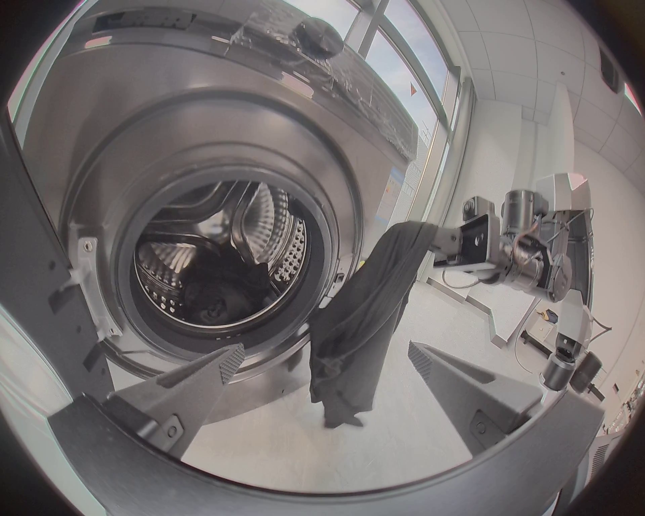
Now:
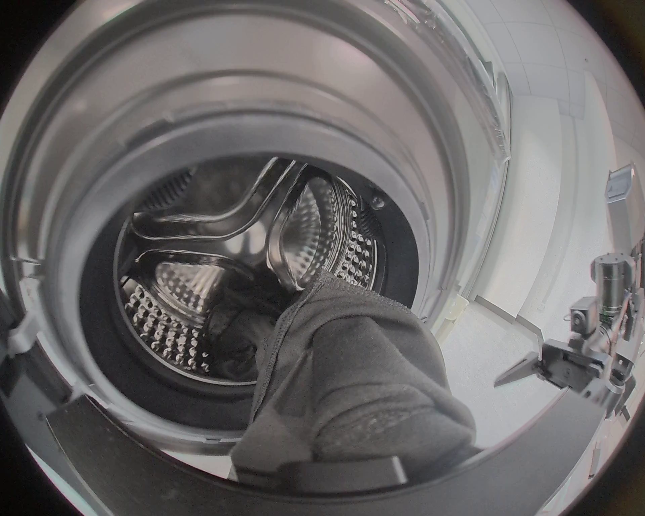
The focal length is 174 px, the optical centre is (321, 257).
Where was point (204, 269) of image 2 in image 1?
[180, 248]
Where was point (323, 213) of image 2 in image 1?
[276, 201]
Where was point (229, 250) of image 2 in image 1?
[201, 231]
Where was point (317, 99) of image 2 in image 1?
[253, 154]
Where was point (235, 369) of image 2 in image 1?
[208, 316]
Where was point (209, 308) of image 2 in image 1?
[183, 281]
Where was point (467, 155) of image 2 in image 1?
[354, 165]
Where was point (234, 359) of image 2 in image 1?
[208, 309]
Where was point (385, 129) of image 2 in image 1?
[288, 162]
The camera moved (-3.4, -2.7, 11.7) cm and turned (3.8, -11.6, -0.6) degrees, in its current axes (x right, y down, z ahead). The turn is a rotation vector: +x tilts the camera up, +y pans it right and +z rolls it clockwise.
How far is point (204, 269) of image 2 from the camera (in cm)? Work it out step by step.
Same point in image 1: (180, 248)
Lens distortion: too large to triangulate
Depth ≈ 33.1 cm
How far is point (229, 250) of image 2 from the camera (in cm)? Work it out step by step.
Same point in image 1: (201, 231)
Lens distortion: too large to triangulate
Depth ≈ 33.6 cm
